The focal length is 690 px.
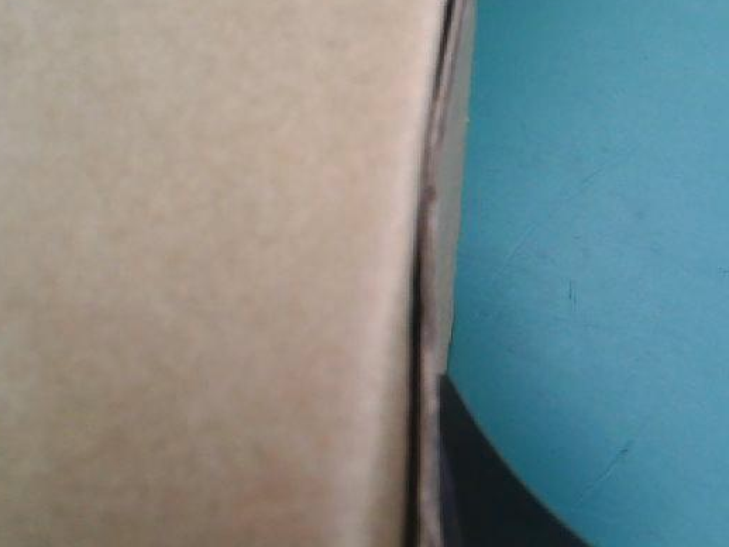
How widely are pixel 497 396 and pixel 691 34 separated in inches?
5.94

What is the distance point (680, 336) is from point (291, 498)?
0.200 meters

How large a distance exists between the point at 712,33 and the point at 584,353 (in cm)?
12.7

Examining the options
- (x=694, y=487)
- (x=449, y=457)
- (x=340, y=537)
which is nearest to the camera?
(x=340, y=537)

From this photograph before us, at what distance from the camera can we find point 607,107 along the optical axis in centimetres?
25.4

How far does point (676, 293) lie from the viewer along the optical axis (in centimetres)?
23.6

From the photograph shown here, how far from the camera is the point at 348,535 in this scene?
0.068m

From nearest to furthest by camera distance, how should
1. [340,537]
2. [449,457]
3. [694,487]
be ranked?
1. [340,537]
2. [449,457]
3. [694,487]

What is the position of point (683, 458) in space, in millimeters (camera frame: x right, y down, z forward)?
(103, 60, 227)

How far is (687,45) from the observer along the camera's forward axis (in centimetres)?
25.1

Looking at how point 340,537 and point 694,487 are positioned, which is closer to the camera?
point 340,537

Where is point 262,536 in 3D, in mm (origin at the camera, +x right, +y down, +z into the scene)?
(-9, 24, 67)

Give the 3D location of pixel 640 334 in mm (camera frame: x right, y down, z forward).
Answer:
(94, 21, 237)

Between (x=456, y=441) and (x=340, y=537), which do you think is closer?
(x=340, y=537)

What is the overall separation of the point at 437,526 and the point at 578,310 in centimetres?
18.0

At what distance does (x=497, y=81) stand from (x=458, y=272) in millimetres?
77

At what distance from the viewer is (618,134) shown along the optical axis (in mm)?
251

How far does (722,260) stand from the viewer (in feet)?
0.769

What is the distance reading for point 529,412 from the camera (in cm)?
24.0

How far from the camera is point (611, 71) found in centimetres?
25.6

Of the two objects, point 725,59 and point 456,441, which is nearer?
point 456,441

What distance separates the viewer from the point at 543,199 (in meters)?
0.253
